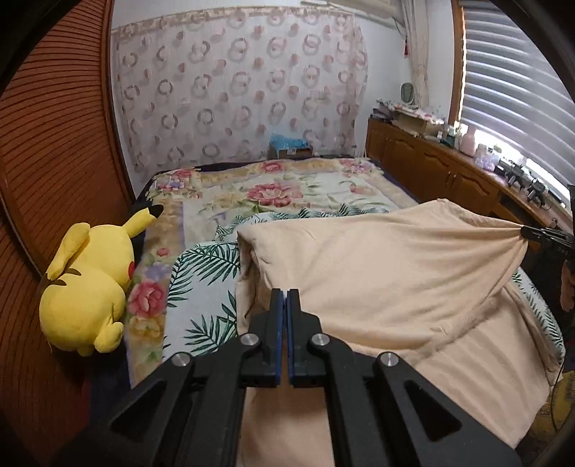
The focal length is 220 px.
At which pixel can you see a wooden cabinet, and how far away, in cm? (449,169), 119.6 cm
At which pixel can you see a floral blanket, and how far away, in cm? (280,187), 110.1 cm
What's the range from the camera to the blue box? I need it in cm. It's roughly 181.7 cm from the lens.
